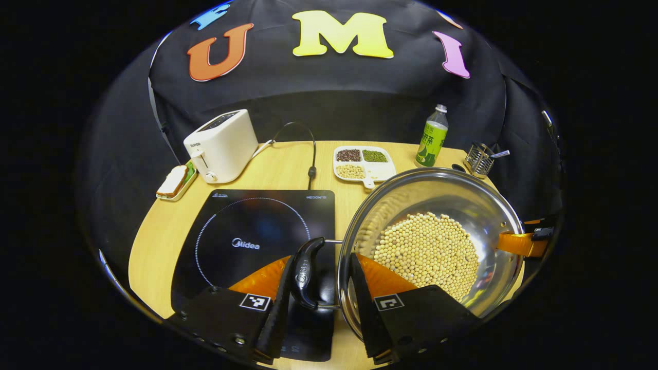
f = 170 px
<question>Find the induction cooktop and give the pixel.</question>
<answer>(257, 233)</answer>
<question>Where in the image can you see the steel pot?</question>
<answer>(437, 190)</answer>
<question>Give the 3D distance separating the spot at (212, 91) and the spot at (260, 264). [cm] Use a full sentence.</question>
<answer>A string stretched from the spot at (212, 91) to the spot at (260, 264) would measure 69.1 centimetres.</answer>
<question>Say the depth of the spot at (395, 220). [cm] Use a full sentence.</question>
<answer>By my estimate, the spot at (395, 220) is 20.8 centimetres from the camera.</answer>
